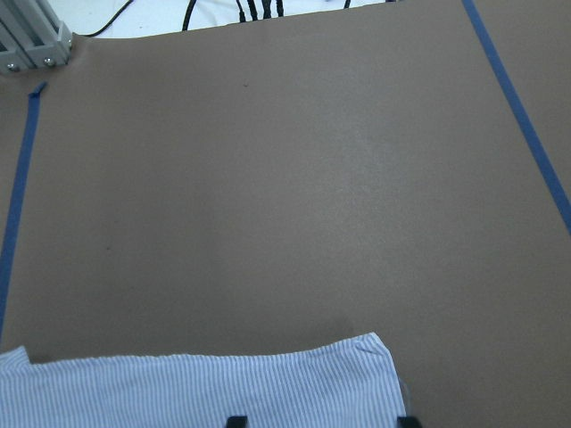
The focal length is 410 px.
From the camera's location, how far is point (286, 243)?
29.2 cm

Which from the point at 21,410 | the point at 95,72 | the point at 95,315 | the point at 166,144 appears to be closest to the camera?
the point at 21,410

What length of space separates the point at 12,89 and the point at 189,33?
16.9 centimetres

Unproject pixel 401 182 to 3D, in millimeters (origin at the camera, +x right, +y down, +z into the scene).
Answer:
(85, -23, 308)

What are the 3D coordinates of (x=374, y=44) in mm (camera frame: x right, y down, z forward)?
(79, -152, 372)

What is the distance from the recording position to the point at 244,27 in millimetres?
394

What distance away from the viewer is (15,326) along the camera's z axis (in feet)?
0.913

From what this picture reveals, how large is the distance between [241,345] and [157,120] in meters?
0.201

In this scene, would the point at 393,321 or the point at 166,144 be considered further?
the point at 166,144

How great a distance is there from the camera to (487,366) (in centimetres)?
24.8

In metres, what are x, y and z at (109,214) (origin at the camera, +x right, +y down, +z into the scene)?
(-0.134, 0.001, 0.312)

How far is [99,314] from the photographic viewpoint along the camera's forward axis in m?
0.278

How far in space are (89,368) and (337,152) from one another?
228 millimetres

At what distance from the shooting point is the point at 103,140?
34.4 cm

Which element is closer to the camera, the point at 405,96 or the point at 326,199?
the point at 326,199

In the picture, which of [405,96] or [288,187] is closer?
[288,187]

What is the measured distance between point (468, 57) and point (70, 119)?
350 mm

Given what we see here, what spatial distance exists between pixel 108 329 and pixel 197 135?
0.163m

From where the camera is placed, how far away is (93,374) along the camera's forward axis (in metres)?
0.255

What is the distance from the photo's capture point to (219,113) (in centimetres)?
34.9

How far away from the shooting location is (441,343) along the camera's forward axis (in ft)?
0.840

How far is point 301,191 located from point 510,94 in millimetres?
194

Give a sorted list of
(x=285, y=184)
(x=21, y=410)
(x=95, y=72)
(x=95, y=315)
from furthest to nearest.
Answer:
(x=95, y=72) → (x=285, y=184) → (x=95, y=315) → (x=21, y=410)
